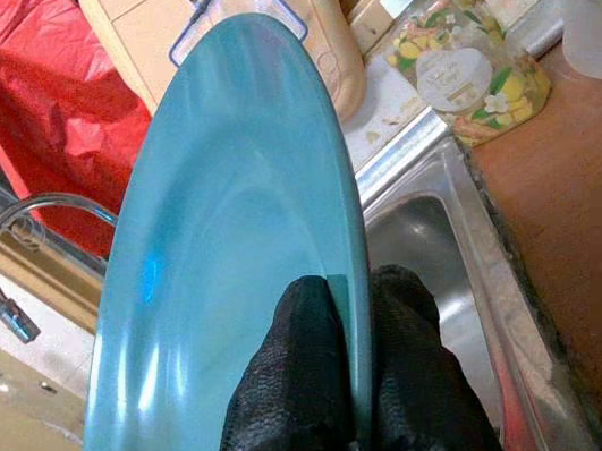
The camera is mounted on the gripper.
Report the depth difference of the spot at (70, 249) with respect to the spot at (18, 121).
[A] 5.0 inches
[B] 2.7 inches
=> A
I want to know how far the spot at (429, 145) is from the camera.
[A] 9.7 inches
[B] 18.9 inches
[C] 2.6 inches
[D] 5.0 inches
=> B
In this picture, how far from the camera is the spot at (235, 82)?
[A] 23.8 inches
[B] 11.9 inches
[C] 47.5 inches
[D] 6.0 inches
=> D
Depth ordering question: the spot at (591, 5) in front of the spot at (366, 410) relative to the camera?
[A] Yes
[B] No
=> B
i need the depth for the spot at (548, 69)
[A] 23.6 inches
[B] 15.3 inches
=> B
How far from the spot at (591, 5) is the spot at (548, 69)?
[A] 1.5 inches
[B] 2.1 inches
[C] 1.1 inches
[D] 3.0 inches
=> B
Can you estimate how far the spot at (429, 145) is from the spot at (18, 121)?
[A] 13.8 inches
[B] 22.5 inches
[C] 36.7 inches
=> B
